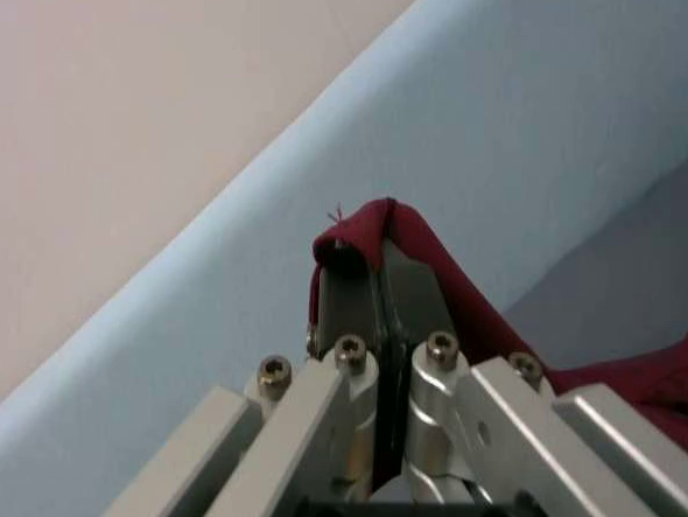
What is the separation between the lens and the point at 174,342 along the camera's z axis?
59.8cm

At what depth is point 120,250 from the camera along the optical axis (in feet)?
2.179

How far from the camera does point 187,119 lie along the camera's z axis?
618 mm

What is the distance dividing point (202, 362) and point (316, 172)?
303mm

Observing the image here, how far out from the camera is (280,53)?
0.612 metres

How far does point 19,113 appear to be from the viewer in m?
0.567

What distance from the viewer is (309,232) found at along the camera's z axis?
0.569m

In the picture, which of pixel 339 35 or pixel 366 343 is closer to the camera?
pixel 366 343

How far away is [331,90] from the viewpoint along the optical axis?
1.879 feet

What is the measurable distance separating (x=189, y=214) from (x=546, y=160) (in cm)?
59.1

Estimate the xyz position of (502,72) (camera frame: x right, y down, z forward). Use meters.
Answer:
(0.220, -0.194, 0.532)

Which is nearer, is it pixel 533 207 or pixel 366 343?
pixel 366 343

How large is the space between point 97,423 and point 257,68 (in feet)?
1.725

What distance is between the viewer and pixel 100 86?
1.895ft

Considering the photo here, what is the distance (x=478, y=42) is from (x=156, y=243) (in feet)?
1.906

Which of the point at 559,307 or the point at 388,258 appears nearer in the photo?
the point at 388,258

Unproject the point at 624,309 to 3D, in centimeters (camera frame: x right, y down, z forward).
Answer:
(36.5, 5.0, 50.1)
